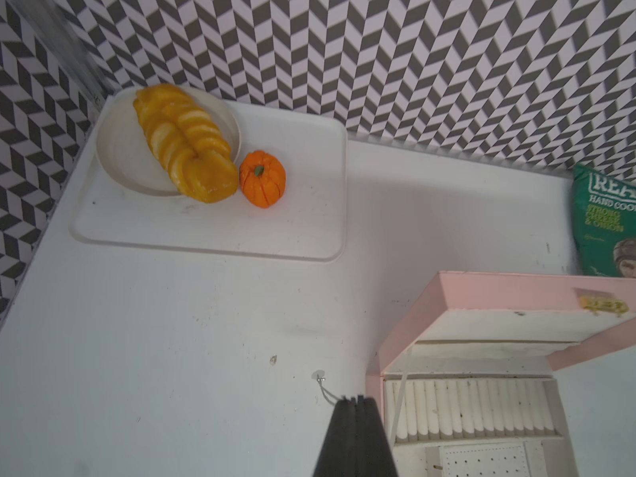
Prompt: Say how far the point at <623, 190> is from the point at <313, 226>.
A. 35.4 cm B. 62.9 cm
Response: B

Prompt: Find the real distance, not the image one, between the point at <99, 33> and the point at <310, 123>.
A. 56.3 cm B. 33.9 cm
Response: B

Prompt: the point at <208, 121> vs the point at <621, 185>, which is further away
A. the point at <208, 121> B. the point at <621, 185>
Response: B

